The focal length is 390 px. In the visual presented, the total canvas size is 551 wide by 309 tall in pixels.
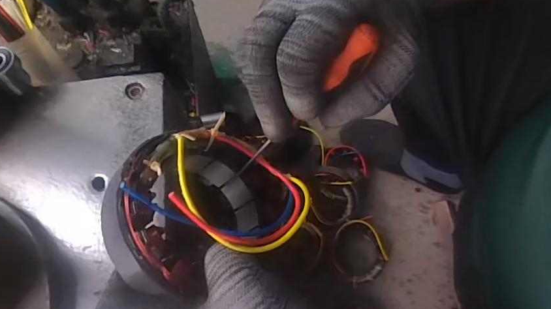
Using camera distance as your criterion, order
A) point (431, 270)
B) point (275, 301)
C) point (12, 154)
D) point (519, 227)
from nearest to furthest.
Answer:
point (275, 301), point (519, 227), point (12, 154), point (431, 270)

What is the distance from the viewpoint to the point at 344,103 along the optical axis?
0.23 meters

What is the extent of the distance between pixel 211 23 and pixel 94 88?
0.64 meters

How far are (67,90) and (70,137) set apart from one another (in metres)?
0.06

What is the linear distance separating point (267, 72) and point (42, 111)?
0.30 meters

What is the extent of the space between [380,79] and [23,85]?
375 mm

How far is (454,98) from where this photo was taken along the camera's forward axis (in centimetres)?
51.3

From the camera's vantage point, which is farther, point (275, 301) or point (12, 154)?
point (12, 154)

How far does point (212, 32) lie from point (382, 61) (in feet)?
2.76

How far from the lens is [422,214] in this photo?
0.80 metres

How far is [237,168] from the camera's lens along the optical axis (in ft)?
0.93

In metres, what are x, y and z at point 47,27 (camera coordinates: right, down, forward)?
(-0.328, -0.184, 0.565)

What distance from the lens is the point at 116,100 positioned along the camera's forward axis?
405 millimetres

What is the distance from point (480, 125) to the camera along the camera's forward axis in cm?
45.3

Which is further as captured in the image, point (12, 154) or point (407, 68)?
point (12, 154)

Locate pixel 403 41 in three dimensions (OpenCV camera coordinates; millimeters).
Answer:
(71, -63, 216)

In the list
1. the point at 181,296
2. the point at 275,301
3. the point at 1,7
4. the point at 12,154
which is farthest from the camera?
the point at 1,7

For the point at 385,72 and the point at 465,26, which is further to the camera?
the point at 465,26

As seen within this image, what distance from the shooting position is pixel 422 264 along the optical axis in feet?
2.51

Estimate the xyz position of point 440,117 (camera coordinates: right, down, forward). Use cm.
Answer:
(24.9, -5.6, 58.7)

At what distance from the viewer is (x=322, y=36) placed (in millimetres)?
194

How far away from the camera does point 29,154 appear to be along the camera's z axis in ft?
1.27

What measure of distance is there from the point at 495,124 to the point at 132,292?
0.40 m
